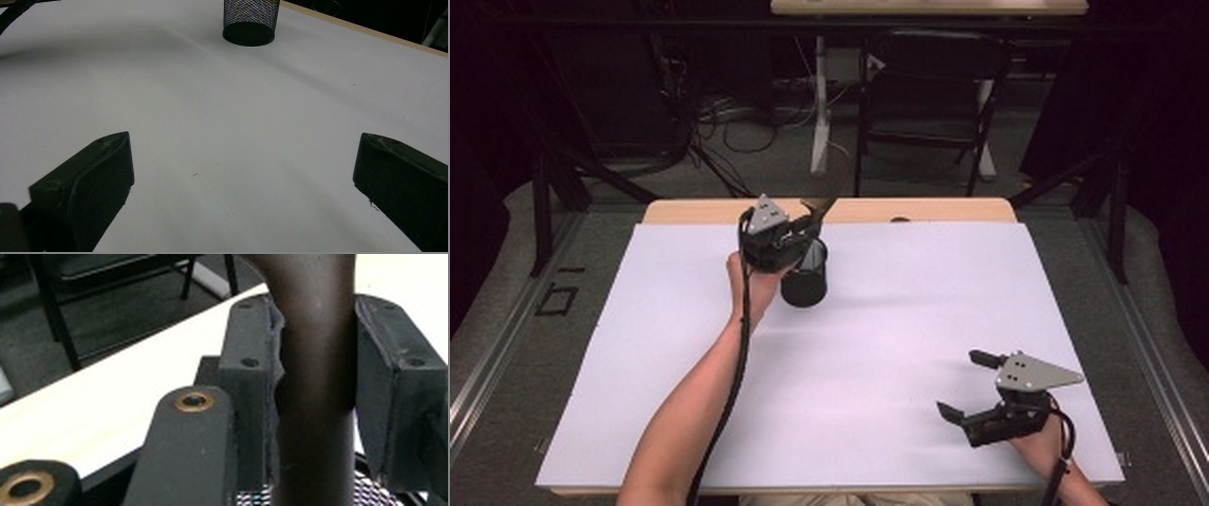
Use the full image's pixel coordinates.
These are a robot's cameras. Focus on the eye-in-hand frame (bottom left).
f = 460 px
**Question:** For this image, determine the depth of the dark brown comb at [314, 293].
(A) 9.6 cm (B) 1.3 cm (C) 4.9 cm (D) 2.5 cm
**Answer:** A

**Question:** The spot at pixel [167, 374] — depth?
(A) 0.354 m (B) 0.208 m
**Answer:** A

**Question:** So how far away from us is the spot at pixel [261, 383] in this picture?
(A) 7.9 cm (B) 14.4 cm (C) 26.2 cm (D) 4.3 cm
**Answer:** A

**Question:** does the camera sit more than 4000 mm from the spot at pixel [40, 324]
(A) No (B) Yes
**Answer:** A

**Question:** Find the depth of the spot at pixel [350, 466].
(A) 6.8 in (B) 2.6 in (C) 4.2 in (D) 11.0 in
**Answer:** C

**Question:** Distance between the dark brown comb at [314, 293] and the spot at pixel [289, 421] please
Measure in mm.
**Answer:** 29 mm.

